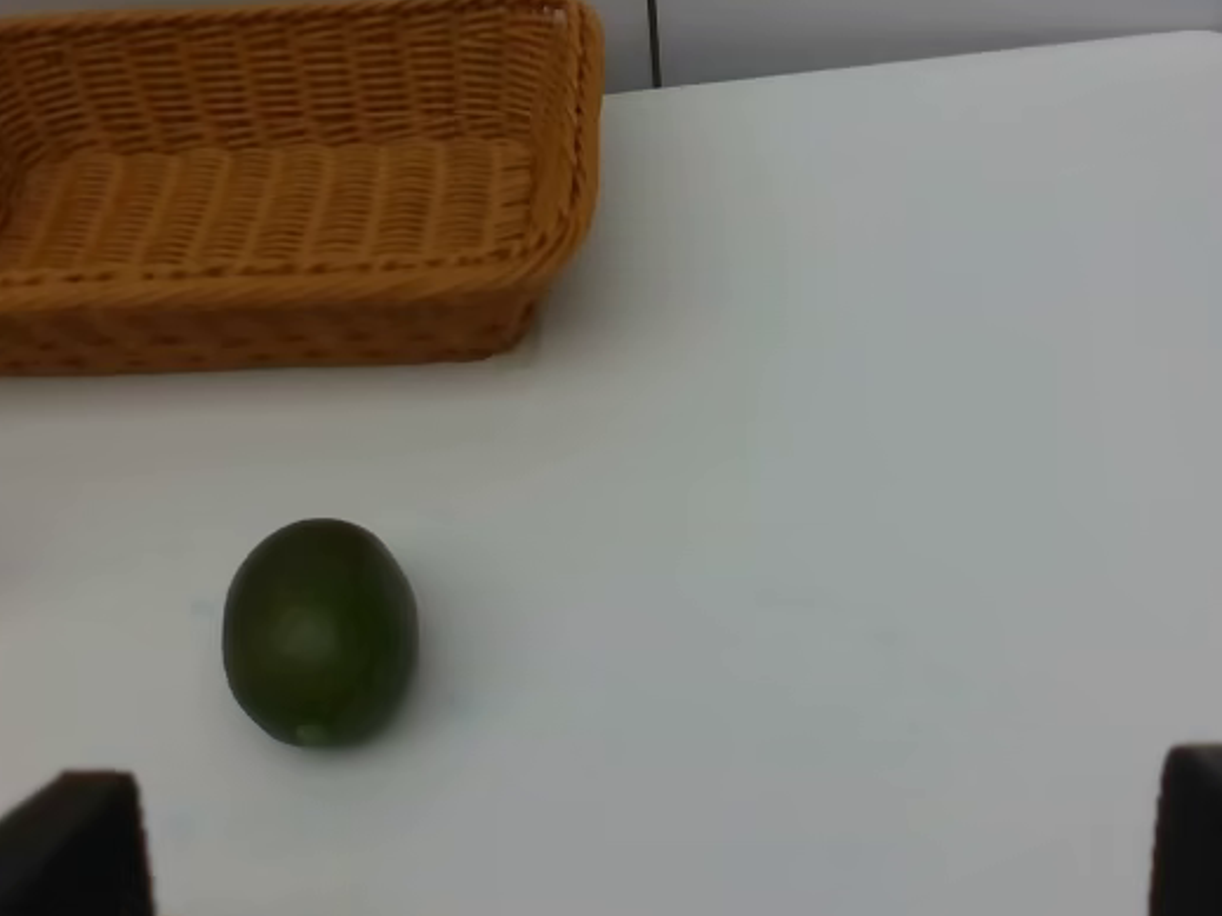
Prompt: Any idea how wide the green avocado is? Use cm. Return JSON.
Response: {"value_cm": 5.7}

